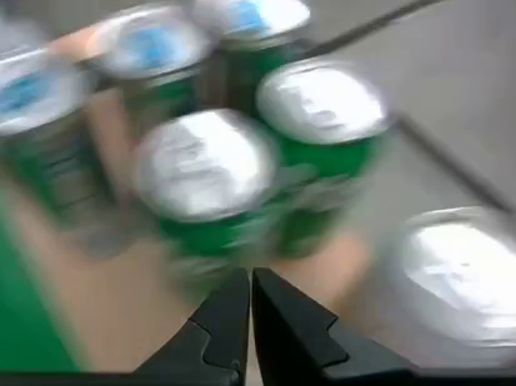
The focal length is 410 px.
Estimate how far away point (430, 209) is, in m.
1.430
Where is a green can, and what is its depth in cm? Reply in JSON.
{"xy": [321, 108], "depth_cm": 18.7}
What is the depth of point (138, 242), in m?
0.286
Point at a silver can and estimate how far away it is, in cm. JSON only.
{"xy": [154, 48], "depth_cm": 19.1}
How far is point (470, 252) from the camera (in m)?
0.155
